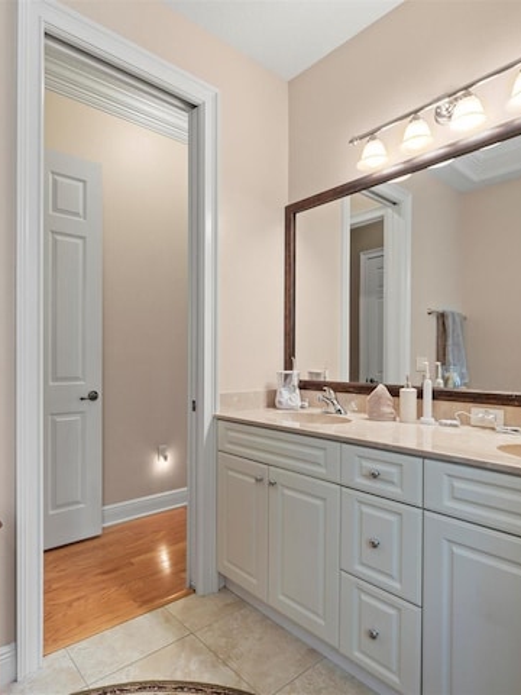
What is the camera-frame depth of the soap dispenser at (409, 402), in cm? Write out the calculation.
Edge pixels: (407, 377), (407, 423)
Real span across the line of sight ≈ 20.1 cm
Span in the image = 423 - 377 = 46 px
Focal length ≈ 420 px
Distance from the camera = focal length · real span / span in the image = 420 · 20.1 / 46 = 183.5 cm
